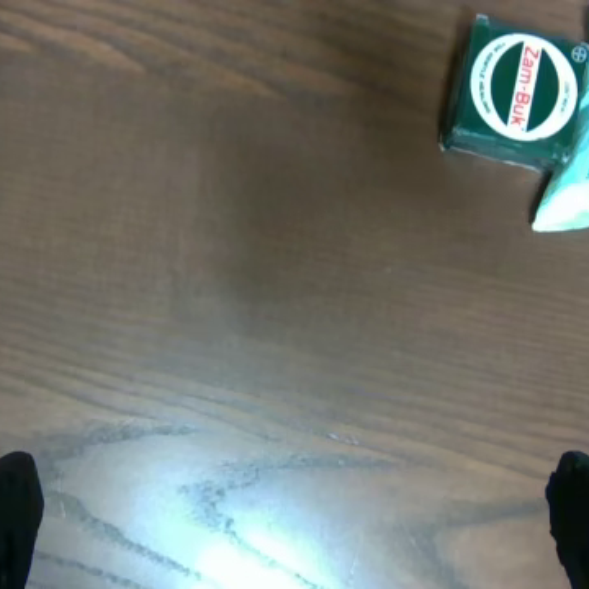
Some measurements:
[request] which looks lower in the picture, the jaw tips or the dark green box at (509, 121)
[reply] The jaw tips.
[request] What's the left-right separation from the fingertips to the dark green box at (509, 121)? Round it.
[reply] 11 cm to the right.
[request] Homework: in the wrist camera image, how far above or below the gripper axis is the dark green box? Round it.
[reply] 3 cm up.
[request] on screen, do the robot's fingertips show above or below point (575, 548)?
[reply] Above.
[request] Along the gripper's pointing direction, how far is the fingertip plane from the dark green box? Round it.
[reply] 21 cm.
